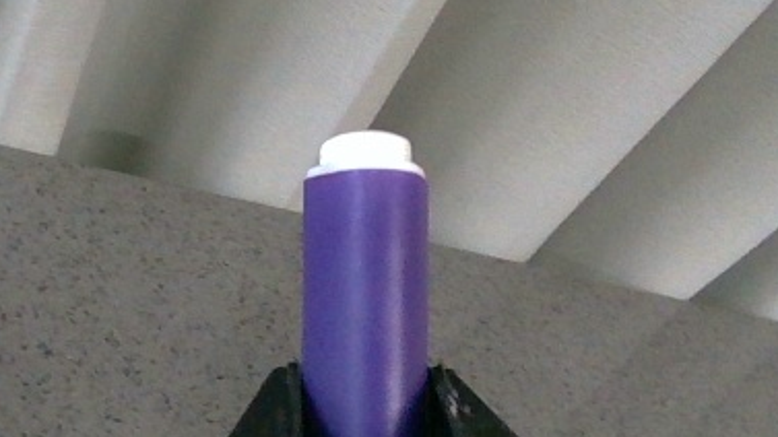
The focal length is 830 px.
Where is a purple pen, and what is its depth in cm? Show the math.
Position in the image: (368, 194)
Endpoints: (309, 420), (422, 421)
Span in pixels = √((422 - 309)² + (421 - 420)²) = 113 px
Physical span ≈ 1.2 cm
Distance = focal length · physical span / span in pixels = 830 · 1.2 / 113 = 8.8 cm
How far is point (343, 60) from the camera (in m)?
0.346
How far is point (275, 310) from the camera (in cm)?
34.8
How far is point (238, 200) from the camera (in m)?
0.398
